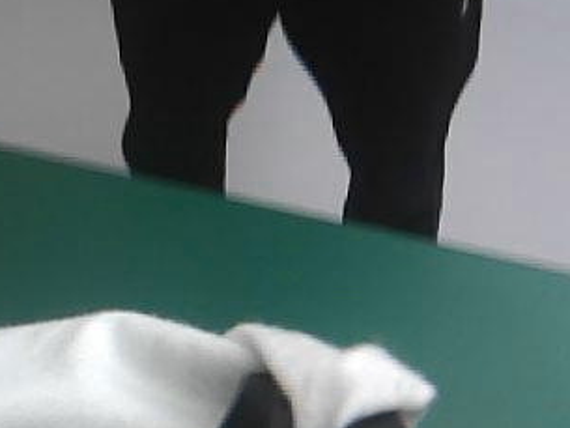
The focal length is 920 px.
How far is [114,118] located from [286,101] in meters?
0.361

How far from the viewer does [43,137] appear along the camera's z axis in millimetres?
1868

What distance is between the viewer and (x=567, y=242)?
5.570 ft

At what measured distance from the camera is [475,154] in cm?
184.4

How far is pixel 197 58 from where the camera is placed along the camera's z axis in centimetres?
110.2

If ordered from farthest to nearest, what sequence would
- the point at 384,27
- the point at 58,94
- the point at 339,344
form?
the point at 58,94 → the point at 384,27 → the point at 339,344

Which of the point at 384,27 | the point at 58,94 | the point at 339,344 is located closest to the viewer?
the point at 339,344

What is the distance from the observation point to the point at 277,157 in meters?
1.833

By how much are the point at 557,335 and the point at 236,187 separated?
1.171 metres

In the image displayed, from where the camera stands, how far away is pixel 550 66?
206.6cm

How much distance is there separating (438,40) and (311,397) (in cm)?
92.4

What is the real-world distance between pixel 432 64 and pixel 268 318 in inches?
19.40

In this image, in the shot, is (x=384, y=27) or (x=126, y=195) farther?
(x=384, y=27)

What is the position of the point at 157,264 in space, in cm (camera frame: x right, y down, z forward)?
(-8.9, 3.5, 65.0)

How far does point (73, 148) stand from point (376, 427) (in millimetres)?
1812

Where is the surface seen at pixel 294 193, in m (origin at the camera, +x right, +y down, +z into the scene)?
(0.018, -0.040, 1.769)

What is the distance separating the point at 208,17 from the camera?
1043 millimetres

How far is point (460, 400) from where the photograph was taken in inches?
23.55

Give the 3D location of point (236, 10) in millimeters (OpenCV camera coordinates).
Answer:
(-54, -229, 1031)

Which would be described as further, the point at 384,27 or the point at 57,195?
the point at 384,27

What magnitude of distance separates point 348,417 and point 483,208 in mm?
1677

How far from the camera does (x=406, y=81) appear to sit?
103.7 centimetres
